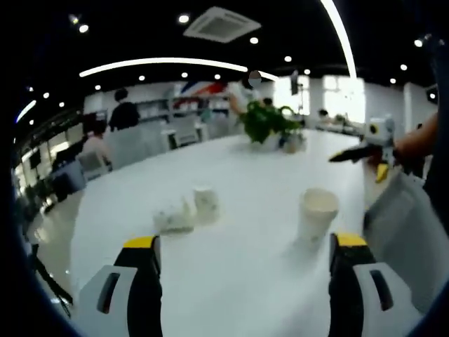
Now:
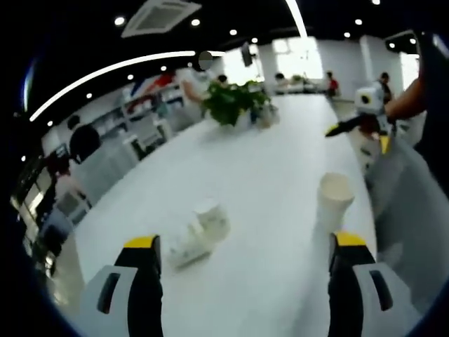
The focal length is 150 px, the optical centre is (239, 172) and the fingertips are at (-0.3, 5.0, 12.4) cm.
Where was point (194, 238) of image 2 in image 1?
[183, 211]
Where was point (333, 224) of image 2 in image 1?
[315, 237]
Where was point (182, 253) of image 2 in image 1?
[167, 217]
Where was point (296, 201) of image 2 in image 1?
[288, 215]
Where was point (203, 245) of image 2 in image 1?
[188, 220]
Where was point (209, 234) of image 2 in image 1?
[201, 215]
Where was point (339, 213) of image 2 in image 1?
[322, 226]
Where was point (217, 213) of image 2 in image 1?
[211, 198]
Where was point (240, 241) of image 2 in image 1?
[225, 230]
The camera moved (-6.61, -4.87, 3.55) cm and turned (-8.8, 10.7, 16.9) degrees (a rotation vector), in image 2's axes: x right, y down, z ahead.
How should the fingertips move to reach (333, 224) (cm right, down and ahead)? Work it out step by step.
Same point in image 1: (315, 237)
Lens distortion: too large to triangulate
Estimated depth ≈ 22.8 cm
Right of the camera ≈ 17.6 cm
Down from the camera ≈ 9.7 cm
From the fingertips = (right, down, depth) - fingertips = (17.6, 9.7, 22.8) - (-0.3, 5.0, 12.4) = (17.9, 4.7, 10.4) cm
Between the fingers? no
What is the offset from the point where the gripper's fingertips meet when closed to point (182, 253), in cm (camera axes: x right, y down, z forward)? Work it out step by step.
Same point in image 1: (167, 217)
Lens distortion: too large to triangulate
Estimated depth ≈ 23.8 cm
Right of the camera ≈ -10.9 cm
Down from the camera ≈ 15.2 cm
From the fingertips = (right, down, depth) - fingertips = (-10.9, 15.2, 23.8) - (-0.3, 5.0, 12.4) = (-10.6, 10.2, 11.4) cm
Between the fingers? no
